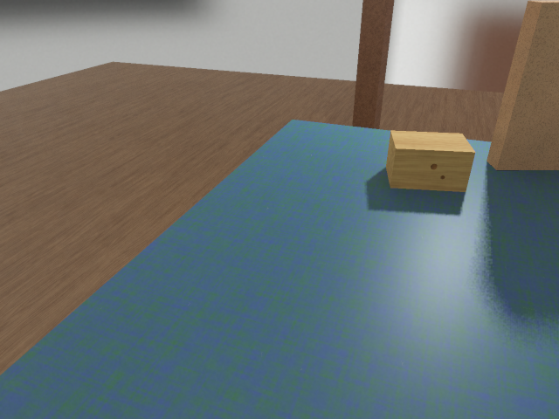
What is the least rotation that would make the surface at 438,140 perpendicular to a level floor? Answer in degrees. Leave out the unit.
90
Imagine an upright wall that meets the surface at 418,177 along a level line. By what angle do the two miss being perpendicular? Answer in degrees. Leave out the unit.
90
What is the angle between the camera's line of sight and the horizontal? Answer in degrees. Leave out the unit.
30
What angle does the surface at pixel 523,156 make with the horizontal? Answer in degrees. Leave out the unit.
90
